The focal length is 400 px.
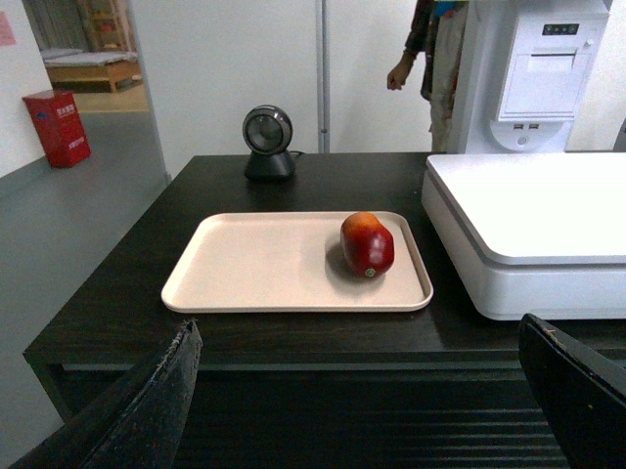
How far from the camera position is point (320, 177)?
0.758 meters

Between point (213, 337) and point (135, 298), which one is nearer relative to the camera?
point (213, 337)

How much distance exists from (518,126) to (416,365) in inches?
17.86

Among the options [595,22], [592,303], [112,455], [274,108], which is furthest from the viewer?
[274,108]

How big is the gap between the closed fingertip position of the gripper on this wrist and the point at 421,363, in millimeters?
305

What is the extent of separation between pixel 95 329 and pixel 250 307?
16.3 centimetres

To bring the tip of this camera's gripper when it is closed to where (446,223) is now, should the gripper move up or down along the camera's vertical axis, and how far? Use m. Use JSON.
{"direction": "up", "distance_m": 0.048}

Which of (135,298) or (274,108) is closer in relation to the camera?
(135,298)

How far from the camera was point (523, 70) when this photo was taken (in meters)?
0.567

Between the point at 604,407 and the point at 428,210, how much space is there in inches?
19.80

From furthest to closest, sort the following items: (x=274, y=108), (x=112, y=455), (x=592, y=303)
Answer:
1. (x=274, y=108)
2. (x=592, y=303)
3. (x=112, y=455)

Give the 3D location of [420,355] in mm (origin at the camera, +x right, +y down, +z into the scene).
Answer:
(92, 107, 377)

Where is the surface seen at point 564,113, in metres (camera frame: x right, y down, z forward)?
(0.368, -0.199, 0.599)

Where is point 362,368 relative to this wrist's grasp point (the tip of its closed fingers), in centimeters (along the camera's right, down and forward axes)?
(2.9, 9.9, 28.0)

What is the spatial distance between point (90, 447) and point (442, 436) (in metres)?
0.428

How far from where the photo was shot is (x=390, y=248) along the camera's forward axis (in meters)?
0.455

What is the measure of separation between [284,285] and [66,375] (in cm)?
24.3

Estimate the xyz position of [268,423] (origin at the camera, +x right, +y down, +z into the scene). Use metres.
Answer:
(-0.058, 0.189, 0.410)

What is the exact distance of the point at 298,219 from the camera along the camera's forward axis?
1.982 feet

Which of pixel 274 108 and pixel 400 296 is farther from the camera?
pixel 274 108

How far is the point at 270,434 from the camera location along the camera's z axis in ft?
1.364

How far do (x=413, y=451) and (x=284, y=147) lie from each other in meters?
0.535

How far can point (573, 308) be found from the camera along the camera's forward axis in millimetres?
373

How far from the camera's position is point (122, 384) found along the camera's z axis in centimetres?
7.6

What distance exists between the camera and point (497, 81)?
0.591m

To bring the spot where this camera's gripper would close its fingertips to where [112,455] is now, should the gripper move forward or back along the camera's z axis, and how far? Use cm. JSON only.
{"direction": "back", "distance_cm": 3.4}

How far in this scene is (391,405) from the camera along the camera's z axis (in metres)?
0.397
